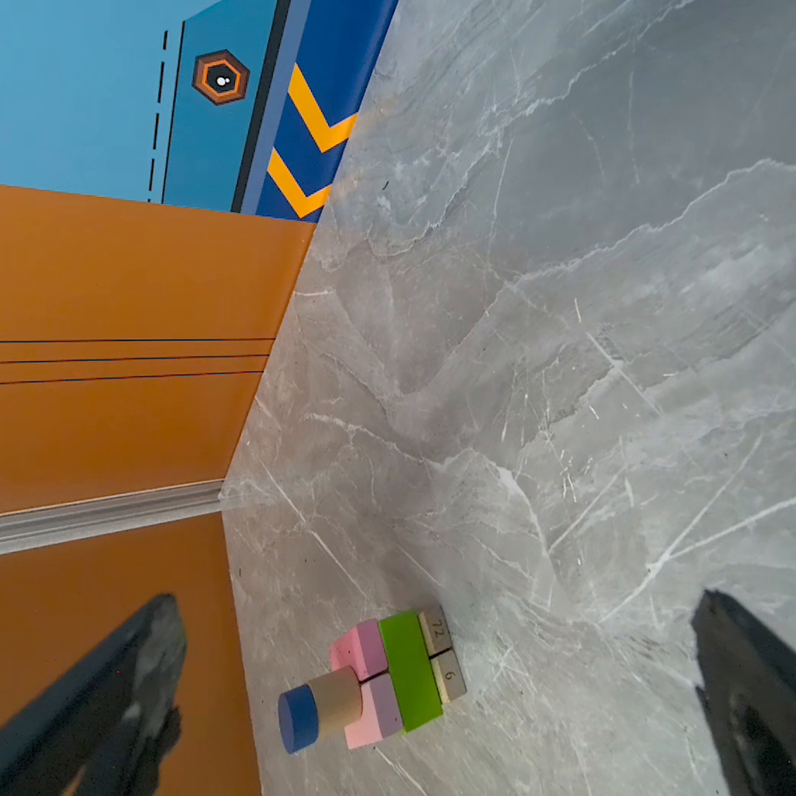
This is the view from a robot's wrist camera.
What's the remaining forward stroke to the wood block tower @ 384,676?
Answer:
13.8 cm
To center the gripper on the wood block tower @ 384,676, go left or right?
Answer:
left
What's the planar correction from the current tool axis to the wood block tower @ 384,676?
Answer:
3.2 cm left and 24.6 cm down
